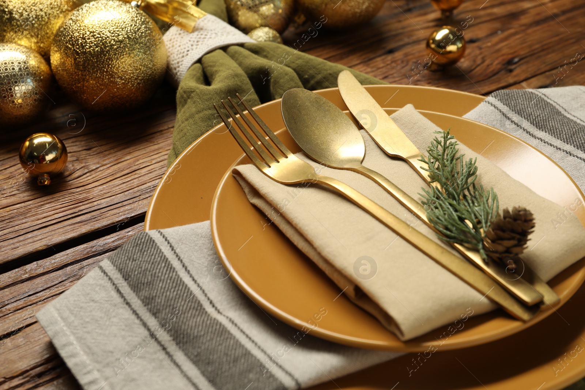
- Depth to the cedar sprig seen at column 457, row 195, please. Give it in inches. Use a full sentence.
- Relative to the camera, the cedar sprig seen at column 457, row 195 sits at a depth of 12.1 inches.
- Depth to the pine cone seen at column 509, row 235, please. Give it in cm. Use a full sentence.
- In this image, the depth of the pine cone seen at column 509, row 235 is roughly 26.7 centimetres.
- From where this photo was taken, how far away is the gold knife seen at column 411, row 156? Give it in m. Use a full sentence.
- From the lens, the gold knife seen at column 411, row 156 is about 0.339 metres away.
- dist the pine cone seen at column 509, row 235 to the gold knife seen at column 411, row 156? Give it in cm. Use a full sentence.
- The estimated distance from the gold knife seen at column 411, row 156 to the pine cone seen at column 509, row 235 is 8.7 centimetres.
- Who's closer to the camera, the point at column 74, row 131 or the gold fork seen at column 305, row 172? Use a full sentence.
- Out of the point at column 74, row 131 and the gold fork seen at column 305, row 172, closest to the camera is the gold fork seen at column 305, row 172.
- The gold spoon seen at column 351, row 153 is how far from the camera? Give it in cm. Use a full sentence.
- The camera sees the gold spoon seen at column 351, row 153 at a depth of 34.5 centimetres.
